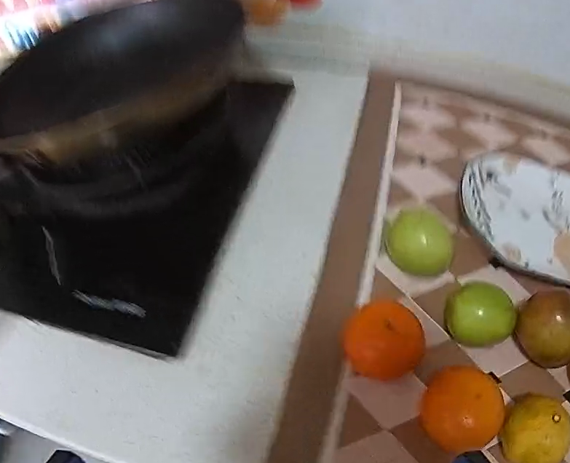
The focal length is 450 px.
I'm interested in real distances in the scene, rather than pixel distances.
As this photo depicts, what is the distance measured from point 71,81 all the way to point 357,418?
18.84 inches

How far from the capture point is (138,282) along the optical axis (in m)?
0.384

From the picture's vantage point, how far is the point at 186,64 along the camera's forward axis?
464 mm

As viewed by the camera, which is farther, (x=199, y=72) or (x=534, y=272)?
(x=534, y=272)

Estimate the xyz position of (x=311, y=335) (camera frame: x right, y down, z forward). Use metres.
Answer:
(0.022, 0.082, 0.350)

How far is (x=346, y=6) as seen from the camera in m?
0.534

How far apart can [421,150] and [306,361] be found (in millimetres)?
282

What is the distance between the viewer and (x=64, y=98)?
466 mm

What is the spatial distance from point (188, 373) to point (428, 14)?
509 millimetres

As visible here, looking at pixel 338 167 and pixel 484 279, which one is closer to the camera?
pixel 484 279

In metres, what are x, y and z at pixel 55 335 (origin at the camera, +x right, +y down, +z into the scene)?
(-0.207, 0.086, 0.358)

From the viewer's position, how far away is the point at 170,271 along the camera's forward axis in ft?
1.280

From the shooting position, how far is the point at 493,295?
1.054ft

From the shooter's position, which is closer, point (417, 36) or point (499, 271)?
point (499, 271)

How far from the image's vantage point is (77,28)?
1.559 feet

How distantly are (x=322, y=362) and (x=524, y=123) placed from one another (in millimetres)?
432

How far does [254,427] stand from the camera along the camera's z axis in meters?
0.303

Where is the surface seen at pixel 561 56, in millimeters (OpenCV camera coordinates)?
(368, -257, 491)

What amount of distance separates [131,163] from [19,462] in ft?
3.411

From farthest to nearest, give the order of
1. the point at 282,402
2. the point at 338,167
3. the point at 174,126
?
the point at 338,167, the point at 174,126, the point at 282,402

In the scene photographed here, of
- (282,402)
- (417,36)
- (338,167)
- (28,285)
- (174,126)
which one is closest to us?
(282,402)

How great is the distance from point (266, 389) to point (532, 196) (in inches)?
13.61

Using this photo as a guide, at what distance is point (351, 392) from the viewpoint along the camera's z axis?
318mm
